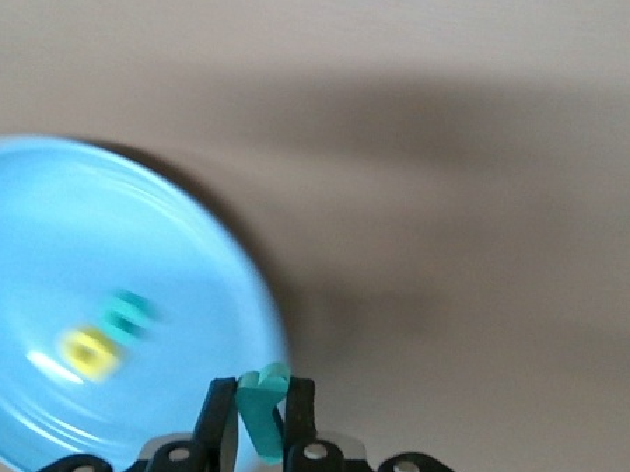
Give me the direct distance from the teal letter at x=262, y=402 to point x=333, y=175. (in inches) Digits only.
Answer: 4.2
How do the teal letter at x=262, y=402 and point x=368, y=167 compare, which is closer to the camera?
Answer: teal letter at x=262, y=402
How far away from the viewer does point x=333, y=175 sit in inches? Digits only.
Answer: 8.9
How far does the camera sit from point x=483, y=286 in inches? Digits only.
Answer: 9.2
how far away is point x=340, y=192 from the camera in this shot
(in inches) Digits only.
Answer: 9.0
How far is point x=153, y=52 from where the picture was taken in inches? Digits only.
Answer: 8.6
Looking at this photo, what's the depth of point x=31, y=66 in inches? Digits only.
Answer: 9.0
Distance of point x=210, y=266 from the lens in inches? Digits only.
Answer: 9.6
